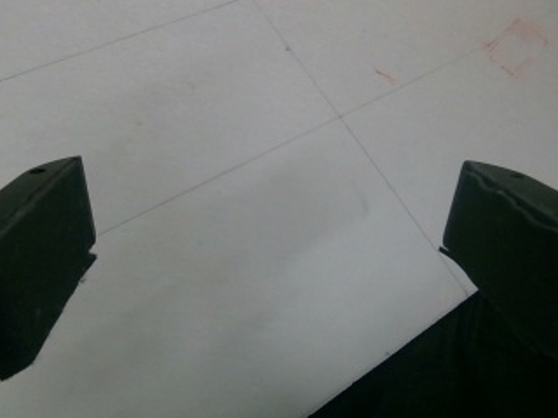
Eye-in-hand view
Give me the range from the camera to the point at (389, 202).
0.192 m.
Find the distance between the point at (536, 128) and the camera.
0.229 m.
What's the camera depth reading for the point at (110, 232)?
0.156 m.
Of the two, the point at (372, 321) and the point at (381, 77), which is closest to the camera?
The point at (372, 321).
How far does the point at (161, 338) lie from the point of view of this shot?
0.147 m.
